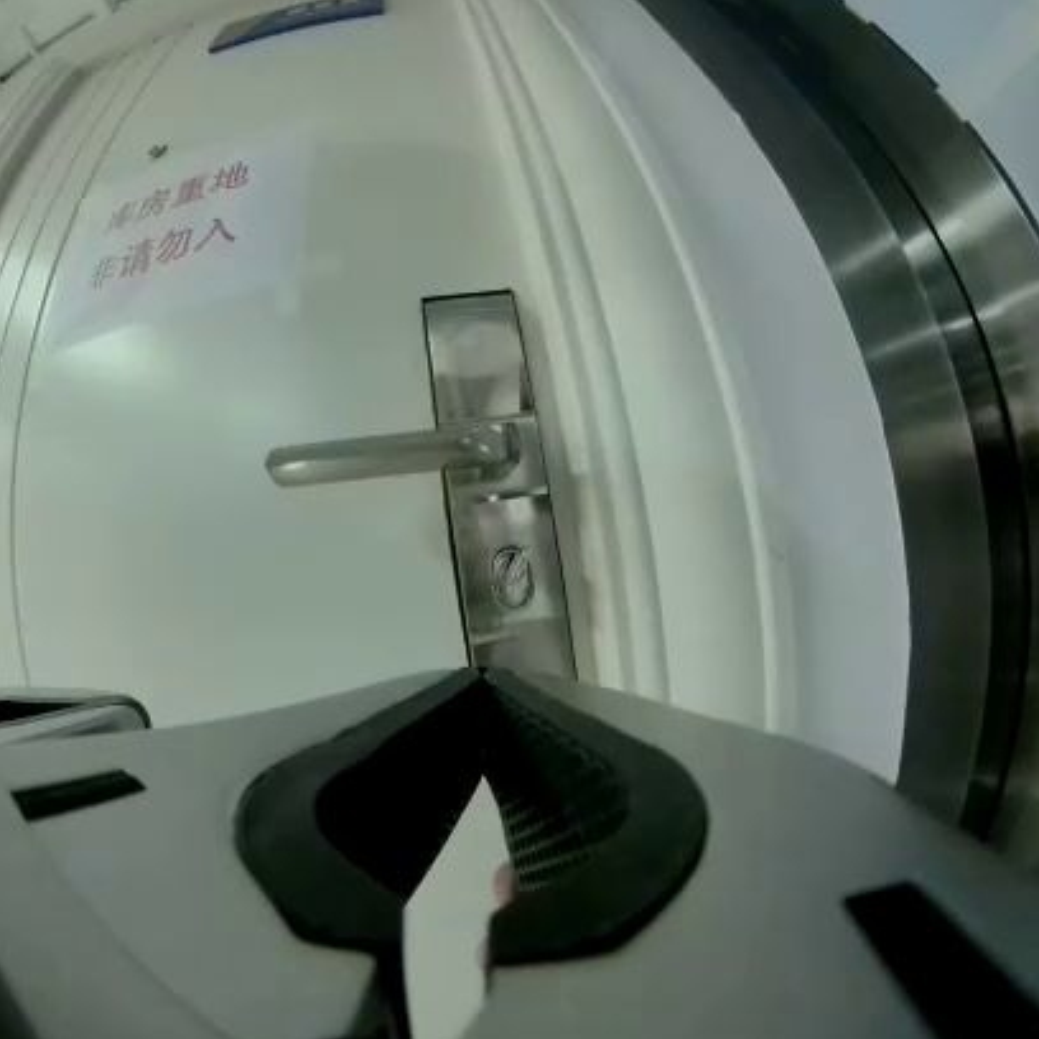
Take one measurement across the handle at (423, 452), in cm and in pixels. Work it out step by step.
Real size ≈ 13.0 cm
Edges: (269, 472), (516, 440)
Size in pixels = √((516 - 269)² + (472 - 440)²) = 249 px
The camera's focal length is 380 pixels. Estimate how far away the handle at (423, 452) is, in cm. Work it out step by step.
Distance = focal length · real size / size in pixels = 380 · 13.0 / 249 = 19.8 cm
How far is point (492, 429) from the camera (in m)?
0.197
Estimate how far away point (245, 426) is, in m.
0.256
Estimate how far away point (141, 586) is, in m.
0.231
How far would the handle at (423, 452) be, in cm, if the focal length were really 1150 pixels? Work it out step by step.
Distance = focal length · real size / size in pixels = 1150 · 13.0 / 249 = 60.0 cm
